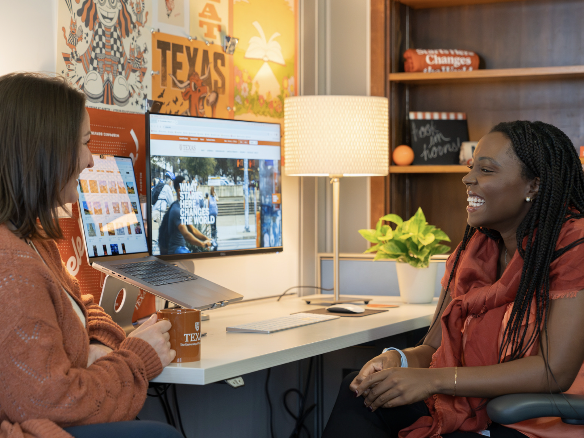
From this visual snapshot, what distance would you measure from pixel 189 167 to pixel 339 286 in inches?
40.2

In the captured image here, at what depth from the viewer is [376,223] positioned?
9.17 feet

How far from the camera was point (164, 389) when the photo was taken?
203cm

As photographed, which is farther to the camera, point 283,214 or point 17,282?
point 283,214

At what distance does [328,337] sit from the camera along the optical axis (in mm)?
1669

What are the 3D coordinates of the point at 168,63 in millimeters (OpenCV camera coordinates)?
(-379, -479, 2156)

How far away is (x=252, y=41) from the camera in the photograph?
252 centimetres

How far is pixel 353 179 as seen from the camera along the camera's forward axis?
9.36 ft

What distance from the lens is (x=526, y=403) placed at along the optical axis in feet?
4.07

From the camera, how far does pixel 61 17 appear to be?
71.4 inches

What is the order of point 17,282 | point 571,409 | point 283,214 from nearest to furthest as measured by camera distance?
point 17,282
point 571,409
point 283,214

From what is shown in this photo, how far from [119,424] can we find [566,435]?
86 cm

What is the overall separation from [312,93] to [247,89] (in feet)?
1.51

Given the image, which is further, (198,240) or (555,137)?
(198,240)

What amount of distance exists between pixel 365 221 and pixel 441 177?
0.44 meters

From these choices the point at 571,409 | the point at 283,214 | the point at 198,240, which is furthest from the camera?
the point at 283,214

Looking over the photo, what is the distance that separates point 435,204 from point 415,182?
129 millimetres

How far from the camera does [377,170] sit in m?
2.41

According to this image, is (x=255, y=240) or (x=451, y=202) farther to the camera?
(x=451, y=202)

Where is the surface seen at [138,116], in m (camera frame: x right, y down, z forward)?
(-0.44, -0.30, 2.03)

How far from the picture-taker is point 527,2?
2888 millimetres

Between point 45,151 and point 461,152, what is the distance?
1980 millimetres

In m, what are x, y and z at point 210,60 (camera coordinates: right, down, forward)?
(-0.27, -0.53, 2.33)
